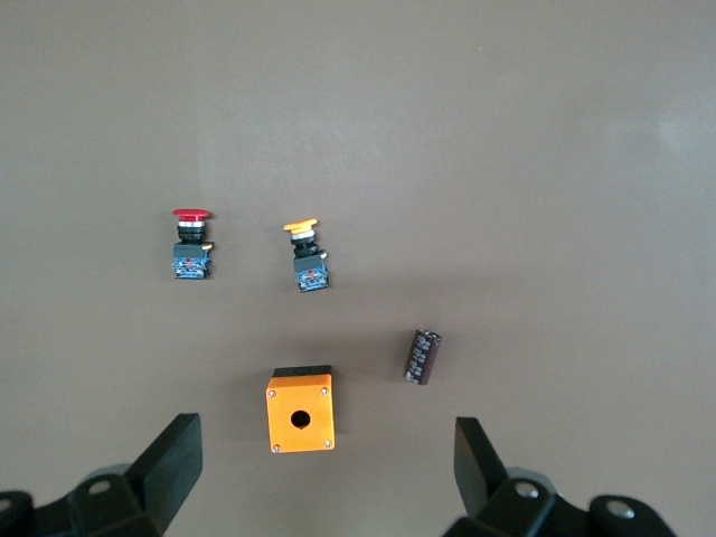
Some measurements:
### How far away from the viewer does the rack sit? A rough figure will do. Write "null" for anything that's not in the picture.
null

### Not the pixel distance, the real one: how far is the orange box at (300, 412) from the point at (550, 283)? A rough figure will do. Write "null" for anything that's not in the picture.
0.34 m.

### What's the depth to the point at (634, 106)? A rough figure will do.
0.51 m.

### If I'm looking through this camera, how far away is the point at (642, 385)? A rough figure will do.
0.56 m.

